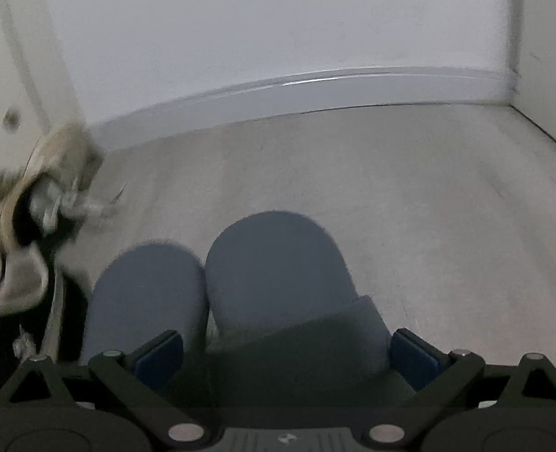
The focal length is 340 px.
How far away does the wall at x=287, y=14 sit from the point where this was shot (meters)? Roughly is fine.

0.41 meters

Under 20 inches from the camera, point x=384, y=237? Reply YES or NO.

YES

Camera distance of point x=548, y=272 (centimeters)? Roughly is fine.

20 centimeters

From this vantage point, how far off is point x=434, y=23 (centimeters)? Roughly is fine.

41 centimeters

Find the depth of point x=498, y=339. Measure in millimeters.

172 millimeters

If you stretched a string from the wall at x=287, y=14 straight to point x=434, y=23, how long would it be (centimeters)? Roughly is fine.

22 centimeters

